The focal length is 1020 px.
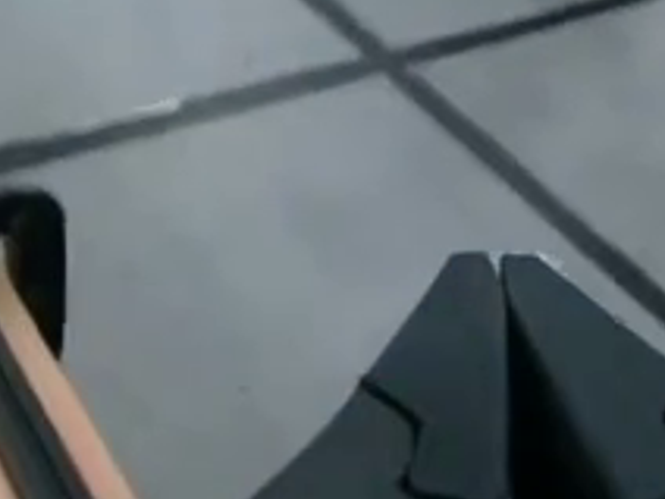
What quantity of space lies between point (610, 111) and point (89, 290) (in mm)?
1227

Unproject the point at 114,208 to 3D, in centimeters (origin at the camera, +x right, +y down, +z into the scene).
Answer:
(-36.5, -7.4, 176.1)

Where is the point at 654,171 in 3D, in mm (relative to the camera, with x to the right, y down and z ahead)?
(678, -165, 2091)

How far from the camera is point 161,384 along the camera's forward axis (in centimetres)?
152.0

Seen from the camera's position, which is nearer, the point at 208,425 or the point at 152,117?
the point at 208,425

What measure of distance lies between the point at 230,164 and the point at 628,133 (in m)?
0.893

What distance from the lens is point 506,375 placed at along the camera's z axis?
0.260 ft

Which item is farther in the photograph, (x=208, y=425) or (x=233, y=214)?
(x=233, y=214)

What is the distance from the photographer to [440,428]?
69 mm

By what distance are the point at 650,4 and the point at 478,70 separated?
68.9 cm

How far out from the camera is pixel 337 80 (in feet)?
7.037

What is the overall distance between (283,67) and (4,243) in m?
1.696

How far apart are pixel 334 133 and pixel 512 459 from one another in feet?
6.368

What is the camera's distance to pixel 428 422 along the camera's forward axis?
70 millimetres

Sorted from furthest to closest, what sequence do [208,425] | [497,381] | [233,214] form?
1. [233,214]
2. [208,425]
3. [497,381]

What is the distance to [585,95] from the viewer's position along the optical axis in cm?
225.9

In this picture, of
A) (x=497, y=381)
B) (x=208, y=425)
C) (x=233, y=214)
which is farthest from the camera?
(x=233, y=214)

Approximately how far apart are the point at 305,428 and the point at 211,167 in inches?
22.70

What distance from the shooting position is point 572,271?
1.836m

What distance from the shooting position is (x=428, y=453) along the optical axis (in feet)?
0.215

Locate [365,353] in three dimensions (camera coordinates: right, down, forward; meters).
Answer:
(0.056, 0.157, 1.621)

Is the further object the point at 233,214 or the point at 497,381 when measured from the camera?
the point at 233,214

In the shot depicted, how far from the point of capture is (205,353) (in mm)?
1573
